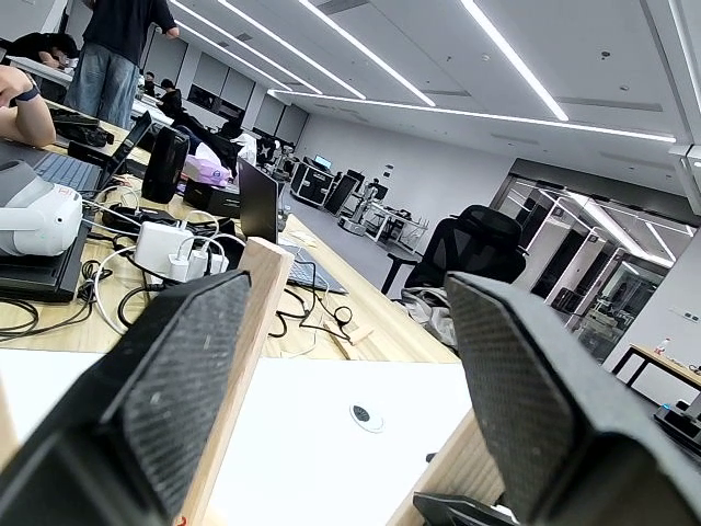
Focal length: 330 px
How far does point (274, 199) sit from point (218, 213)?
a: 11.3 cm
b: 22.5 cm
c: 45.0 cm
c
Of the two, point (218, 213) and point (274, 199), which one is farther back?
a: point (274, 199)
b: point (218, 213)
b
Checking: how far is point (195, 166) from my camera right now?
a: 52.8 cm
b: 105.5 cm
b
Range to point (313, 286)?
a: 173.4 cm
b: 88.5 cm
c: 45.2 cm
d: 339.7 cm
b
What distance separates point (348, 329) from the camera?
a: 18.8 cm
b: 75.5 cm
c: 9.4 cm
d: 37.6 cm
b
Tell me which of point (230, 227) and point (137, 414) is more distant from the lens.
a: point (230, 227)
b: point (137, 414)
a
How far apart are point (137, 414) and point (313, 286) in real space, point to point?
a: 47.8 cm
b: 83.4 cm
b
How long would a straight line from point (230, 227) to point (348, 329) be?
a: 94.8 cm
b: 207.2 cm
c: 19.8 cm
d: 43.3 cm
d
